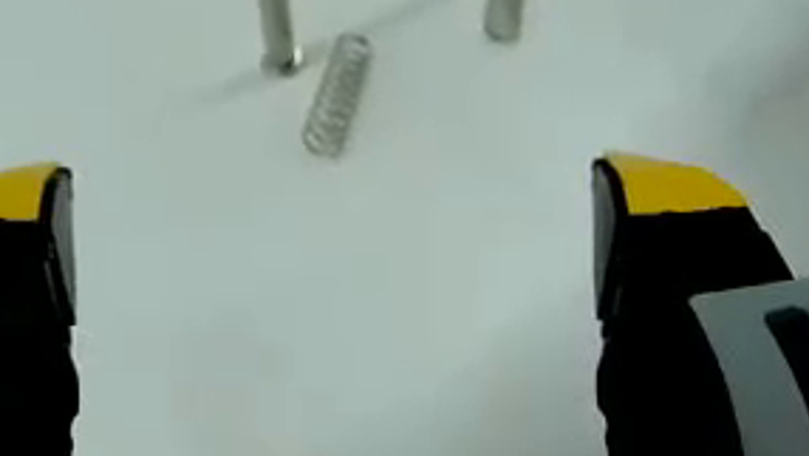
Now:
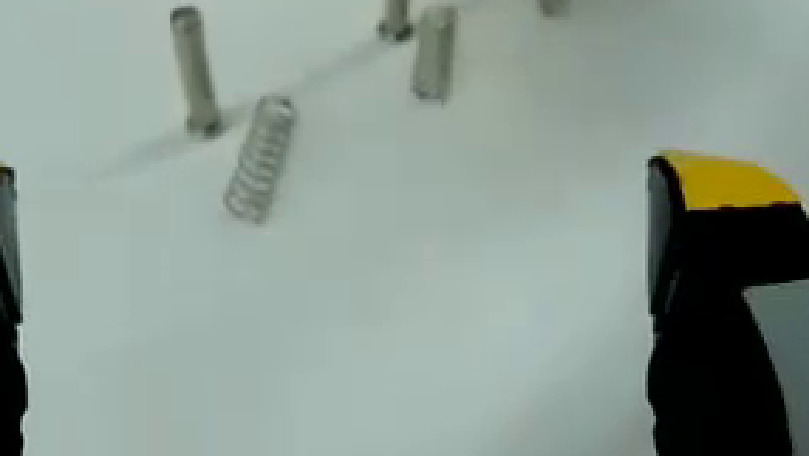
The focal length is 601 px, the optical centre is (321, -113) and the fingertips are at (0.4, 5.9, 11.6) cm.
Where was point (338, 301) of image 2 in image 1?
[412, 235]
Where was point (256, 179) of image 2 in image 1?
[332, 115]
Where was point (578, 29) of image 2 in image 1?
out of view
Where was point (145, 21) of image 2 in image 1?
out of view
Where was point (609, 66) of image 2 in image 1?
[671, 15]
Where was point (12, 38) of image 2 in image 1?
out of view
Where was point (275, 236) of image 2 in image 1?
[351, 171]
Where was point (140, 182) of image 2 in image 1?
[217, 117]
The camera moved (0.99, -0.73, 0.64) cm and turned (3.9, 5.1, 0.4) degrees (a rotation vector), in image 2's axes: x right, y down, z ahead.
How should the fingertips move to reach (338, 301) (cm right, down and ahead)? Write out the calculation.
Match in image 1: (412, 235)
Lens distortion: too large to triangulate
Depth ≈ 15.7 cm
Right of the camera ≈ 0.5 cm
Down from the camera ≈ 13.1 cm
Offset = (right, down, depth) − fingertips = (0.5, 13.1, 15.7) − (0.4, 5.9, 11.6) = (0.1, 7.2, 4.1) cm
Is that point where the fingertips would close? no
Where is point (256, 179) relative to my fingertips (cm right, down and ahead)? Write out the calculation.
Match in image 1: (332, 115)
Lens distortion: too large to triangulate
Depth ≈ 19.9 cm
Right of the camera ≈ -2.3 cm
Down from the camera ≈ 10.6 cm
Offset = (right, down, depth) − fingertips = (-2.3, 10.6, 19.9) − (0.4, 5.9, 11.6) = (-2.7, 4.7, 8.3) cm
Is that point where the fingertips would close? no
